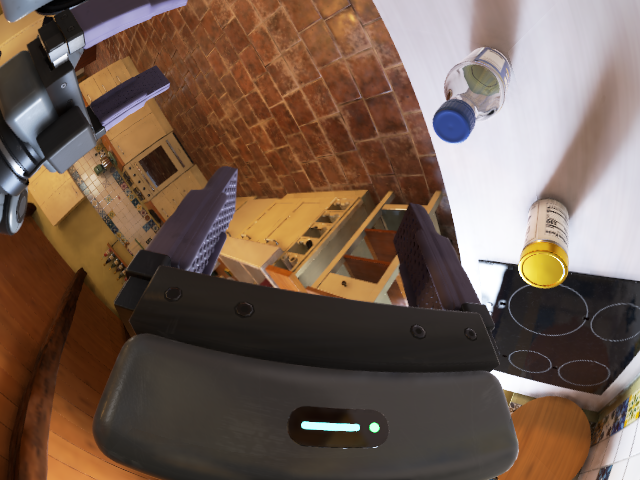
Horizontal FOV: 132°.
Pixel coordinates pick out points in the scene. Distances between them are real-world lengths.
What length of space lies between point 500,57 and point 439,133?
199 mm

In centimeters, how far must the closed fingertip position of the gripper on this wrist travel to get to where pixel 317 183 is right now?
217.0

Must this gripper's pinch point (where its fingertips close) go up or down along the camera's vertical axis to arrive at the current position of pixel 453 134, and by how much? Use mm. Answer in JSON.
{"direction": "up", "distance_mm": 60}

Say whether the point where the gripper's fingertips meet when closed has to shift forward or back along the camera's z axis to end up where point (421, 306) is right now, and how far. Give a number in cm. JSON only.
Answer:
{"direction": "back", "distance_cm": 3.9}

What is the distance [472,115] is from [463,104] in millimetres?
11

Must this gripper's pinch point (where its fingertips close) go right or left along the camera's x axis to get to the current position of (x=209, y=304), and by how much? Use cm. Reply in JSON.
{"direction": "left", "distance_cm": 2.6}

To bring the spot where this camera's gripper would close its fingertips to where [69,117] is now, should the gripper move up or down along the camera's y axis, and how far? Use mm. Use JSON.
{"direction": "up", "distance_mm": 57}

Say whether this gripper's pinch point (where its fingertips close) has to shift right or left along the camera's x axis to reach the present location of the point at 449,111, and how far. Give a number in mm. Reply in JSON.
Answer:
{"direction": "right", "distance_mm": 93}

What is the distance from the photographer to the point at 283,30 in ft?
4.459

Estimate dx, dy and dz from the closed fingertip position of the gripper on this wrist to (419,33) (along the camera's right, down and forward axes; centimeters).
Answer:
(14.6, -28.5, 15.9)

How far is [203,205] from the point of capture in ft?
0.345

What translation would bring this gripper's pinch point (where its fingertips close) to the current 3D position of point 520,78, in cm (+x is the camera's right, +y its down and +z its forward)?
(27.4, -20.2, 11.2)

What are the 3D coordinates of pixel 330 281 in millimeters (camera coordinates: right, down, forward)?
(53, 211, 1403)

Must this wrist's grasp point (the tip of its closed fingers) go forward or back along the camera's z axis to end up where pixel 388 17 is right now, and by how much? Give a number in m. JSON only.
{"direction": "forward", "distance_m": 0.166}

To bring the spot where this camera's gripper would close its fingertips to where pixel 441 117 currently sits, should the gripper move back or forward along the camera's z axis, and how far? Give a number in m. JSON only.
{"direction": "forward", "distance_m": 0.026}

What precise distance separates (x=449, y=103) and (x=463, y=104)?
11 mm

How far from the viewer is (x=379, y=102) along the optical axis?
1.393m

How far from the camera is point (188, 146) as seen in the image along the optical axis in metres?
3.419

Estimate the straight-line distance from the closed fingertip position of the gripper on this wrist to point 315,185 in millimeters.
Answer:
2204

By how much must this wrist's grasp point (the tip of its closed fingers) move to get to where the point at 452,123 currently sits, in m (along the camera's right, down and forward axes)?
(0.097, -0.067, 0.023)
